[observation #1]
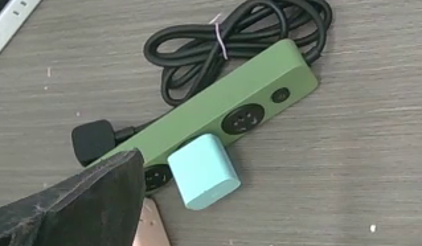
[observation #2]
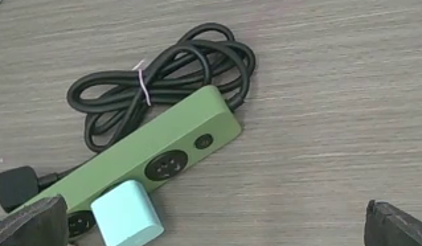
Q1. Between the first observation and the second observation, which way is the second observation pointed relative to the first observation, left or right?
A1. right

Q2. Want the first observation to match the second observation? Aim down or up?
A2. up

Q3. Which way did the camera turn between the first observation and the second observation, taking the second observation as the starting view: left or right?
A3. left

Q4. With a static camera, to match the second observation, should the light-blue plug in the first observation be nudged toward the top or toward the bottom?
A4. toward the bottom

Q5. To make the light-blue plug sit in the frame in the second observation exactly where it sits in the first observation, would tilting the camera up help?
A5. no

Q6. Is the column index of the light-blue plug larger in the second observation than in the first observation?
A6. no

